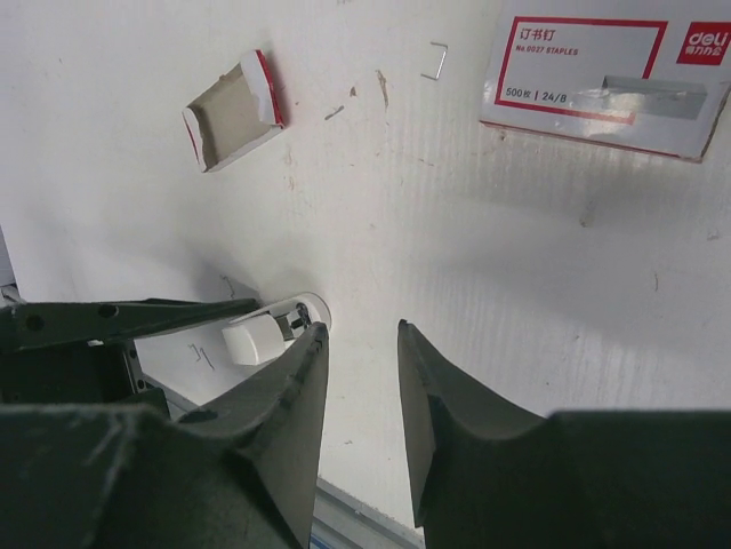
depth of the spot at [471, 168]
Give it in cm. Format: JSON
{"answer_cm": 17}
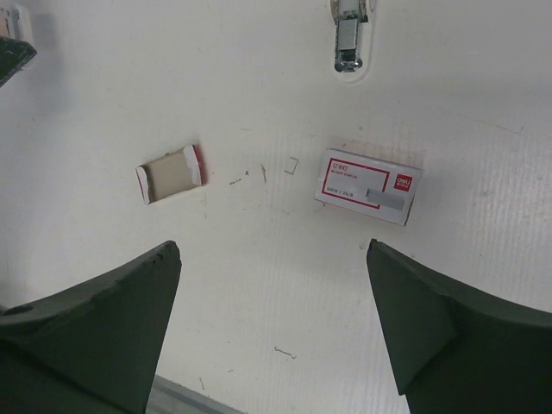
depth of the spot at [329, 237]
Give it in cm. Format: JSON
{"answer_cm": 26}
